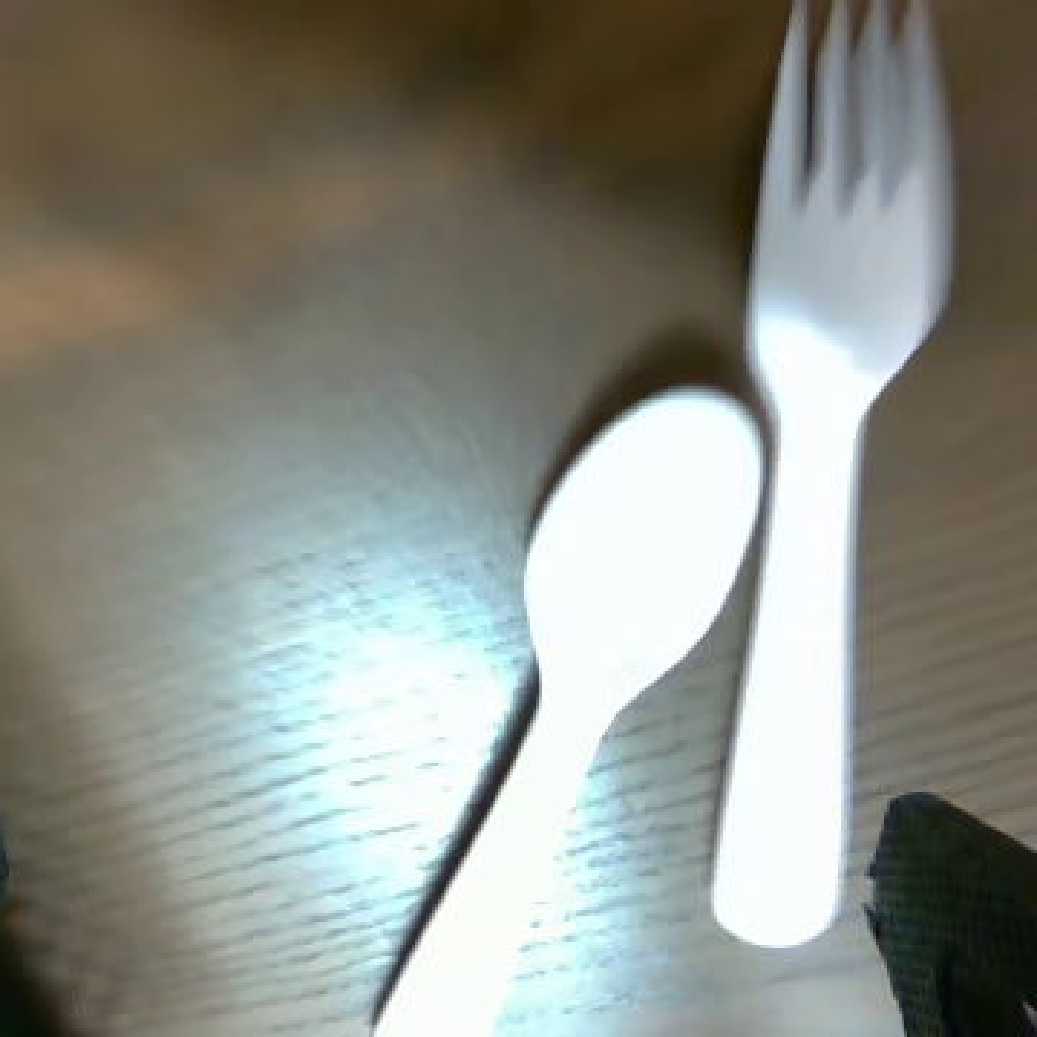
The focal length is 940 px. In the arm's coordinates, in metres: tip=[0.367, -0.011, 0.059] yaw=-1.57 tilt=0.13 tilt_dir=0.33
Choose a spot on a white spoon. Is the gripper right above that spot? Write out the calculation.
White spoon: at (652, 505)
Spot straight below the gripper: (448, 586)
Error right in the picture ~ 0.033 m
Error up in the picture ~ 0.017 m
Picture right, in the arm's axes = (cos(yaw), sin(yaw)) = (cos(-1.57), sin(-1.57)) = (0.001, -1.000)
Picture up, in the arm's axes = (-sin(yaw), cos(yaw)) = (1.000, 0.001)
Move = error right * picture right + error up * picture up = 0.033 * (0.001, -1.000) + 0.017 * (1.000, 0.001) = (0.017, -0.033) m
New position = tip + move = (0.367, -0.011) + (0.017, -0.033) = (0.384, -0.044) m
Distance to move = sqrt(0.017**2 + (-0.033)**2) = 0.037 m
Lined up (within 0.02 m)? 0.037 >= 0.02, so no
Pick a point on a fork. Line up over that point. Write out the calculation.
Fork: at (851, 254)
Spot straight below the gripper: (448, 586)
Error right in the picture ~ 0.060 m
Error up in the picture ~ 0.056 m
Picture right, in the arm's axes = (cos(yaw), sin(yaw)) = (cos(-1.57), sin(-1.57)) = (0.001, -1.000)
Picture up, in the arm's axes = (-sin(yaw), cos(yaw)) = (1.000, 0.001)
Move = error right * picture right + error up * picture up = 0.060 * (0.001, -1.000) + 0.056 * (1.000, 0.001) = (0.056, -0.060) m
New position = tip + move = (0.367, -0.011) + (0.056, -0.060) = (0.423, -0.071) m
Distance to move = sqrt(0.056**2 + (-0.060)**2) = 0.082 m
Lined up before the move (within 0.02 m)? 0.082 >= 0.02, so no
